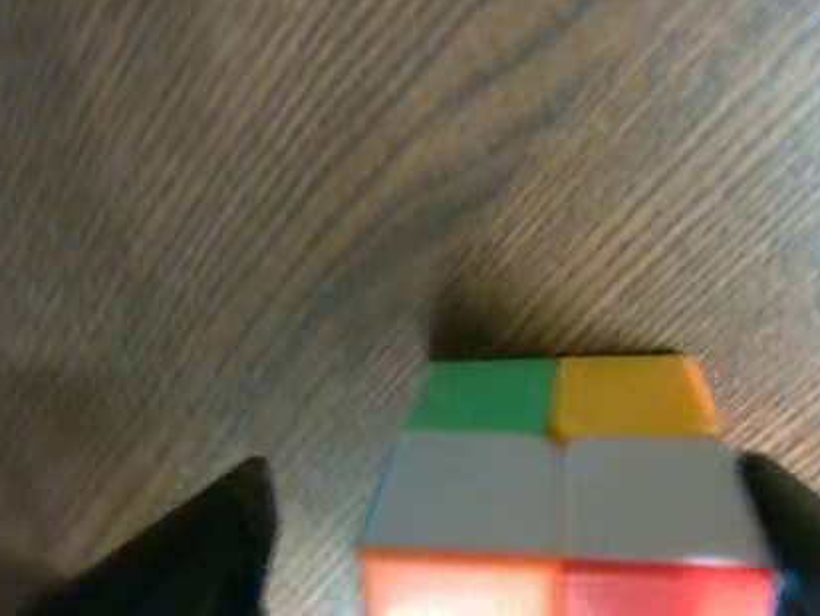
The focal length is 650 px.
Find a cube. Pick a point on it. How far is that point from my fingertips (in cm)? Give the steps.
Where the fingertips would meet: pixel (485, 492), depth ≈ 9.5 cm
Cube: pixel (636, 396), depth ≈ 10.5 cm
Ahead = object depth - fingertip depth = 10.5 - 9.5 = 1.0 cm
Right of the fingertips ≈ 2.4 cm
Down from the fingertips ≈ -1.2 cm
Total distance = sqrt(ahead^2 + right^2 + down^2) = sqrt(1.0^2 + 2.4^2 + (-1.2)^2) = 2.9 cm
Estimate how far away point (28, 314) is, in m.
0.133
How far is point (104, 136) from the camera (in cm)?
11.8
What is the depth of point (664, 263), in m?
0.113
